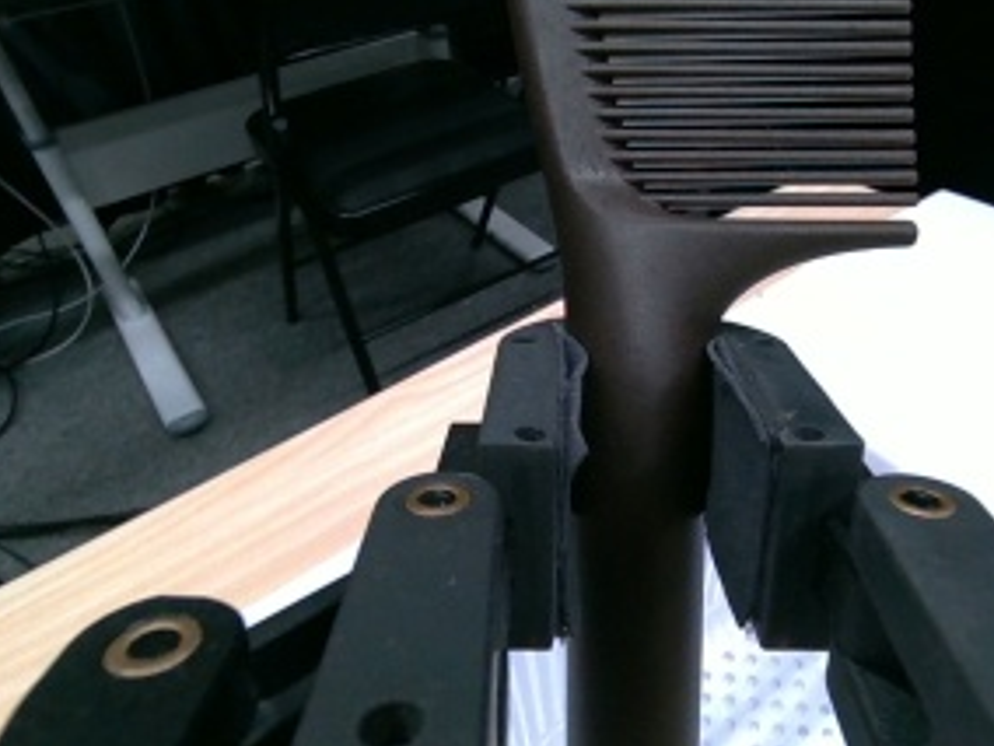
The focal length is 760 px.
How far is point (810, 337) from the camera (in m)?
0.41
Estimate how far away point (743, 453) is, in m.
0.09
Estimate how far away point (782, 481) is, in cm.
7.9
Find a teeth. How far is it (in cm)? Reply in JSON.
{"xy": [750, 92], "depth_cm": 10.3}
